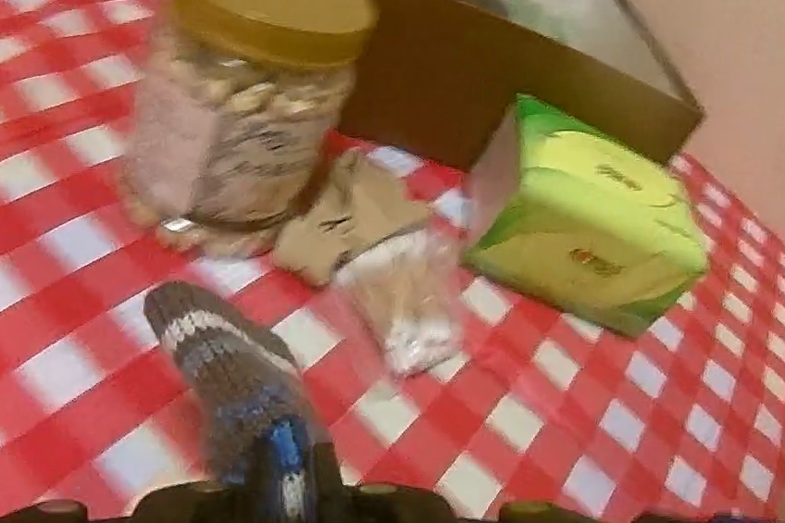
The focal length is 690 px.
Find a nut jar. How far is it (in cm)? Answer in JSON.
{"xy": [257, 42], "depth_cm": 27.0}
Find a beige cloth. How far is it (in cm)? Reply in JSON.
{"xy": [365, 205], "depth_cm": 37.9}
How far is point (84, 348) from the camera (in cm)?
29.6
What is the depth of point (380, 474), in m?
0.30
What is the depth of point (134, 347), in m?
0.31
